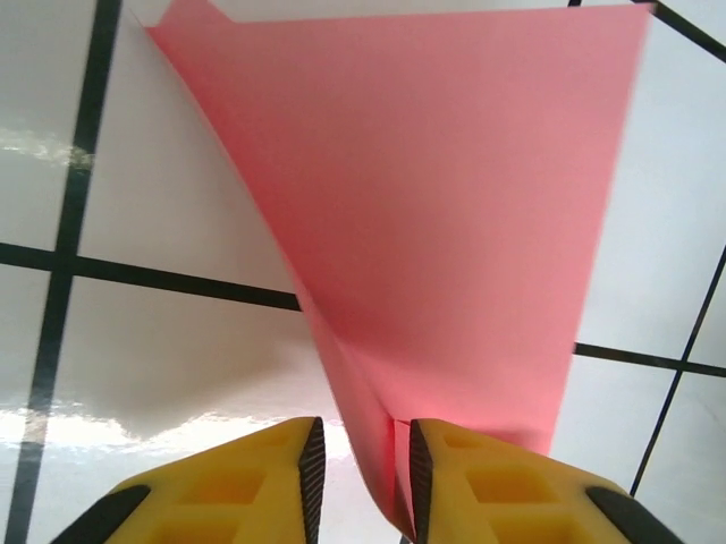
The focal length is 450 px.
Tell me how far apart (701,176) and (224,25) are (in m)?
0.153

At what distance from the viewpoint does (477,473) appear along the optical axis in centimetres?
7.0

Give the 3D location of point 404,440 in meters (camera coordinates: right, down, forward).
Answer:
(0.012, 0.045, 0.122)

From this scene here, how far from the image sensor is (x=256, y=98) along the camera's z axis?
0.091m

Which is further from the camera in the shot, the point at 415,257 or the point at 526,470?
the point at 415,257

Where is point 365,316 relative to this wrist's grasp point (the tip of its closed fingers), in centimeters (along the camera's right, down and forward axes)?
(0.0, -2.4, 1.8)

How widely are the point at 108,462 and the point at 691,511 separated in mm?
231

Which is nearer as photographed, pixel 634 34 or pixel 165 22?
pixel 165 22

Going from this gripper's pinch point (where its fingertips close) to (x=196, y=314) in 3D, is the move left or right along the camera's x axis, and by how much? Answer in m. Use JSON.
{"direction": "left", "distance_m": 0.038}

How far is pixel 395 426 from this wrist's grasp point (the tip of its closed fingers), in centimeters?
3.0

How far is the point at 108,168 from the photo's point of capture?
3.38 inches

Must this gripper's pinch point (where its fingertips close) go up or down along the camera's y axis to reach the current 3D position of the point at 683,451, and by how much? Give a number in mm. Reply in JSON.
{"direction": "down", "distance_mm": 38}

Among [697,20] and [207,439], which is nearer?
[207,439]

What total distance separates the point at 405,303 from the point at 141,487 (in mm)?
70

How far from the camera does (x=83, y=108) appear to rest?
0.270 ft

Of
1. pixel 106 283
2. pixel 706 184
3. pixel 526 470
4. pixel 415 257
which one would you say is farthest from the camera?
pixel 706 184

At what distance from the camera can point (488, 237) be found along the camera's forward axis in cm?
11.8

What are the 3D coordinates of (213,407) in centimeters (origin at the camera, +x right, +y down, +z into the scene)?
(-3.5, 3.1, 10.5)

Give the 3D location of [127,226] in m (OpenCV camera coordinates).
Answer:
(-0.047, -0.010, 0.089)

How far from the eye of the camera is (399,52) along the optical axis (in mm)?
99

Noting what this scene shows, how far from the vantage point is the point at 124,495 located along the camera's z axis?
0.062m

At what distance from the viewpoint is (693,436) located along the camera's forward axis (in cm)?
18.2

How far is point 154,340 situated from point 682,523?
0.752 feet

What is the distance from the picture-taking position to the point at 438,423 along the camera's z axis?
0.283 ft

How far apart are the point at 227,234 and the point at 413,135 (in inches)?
1.88

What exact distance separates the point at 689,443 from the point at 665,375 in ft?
0.136

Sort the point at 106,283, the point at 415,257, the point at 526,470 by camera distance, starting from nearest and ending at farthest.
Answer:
1. the point at 526,470
2. the point at 106,283
3. the point at 415,257
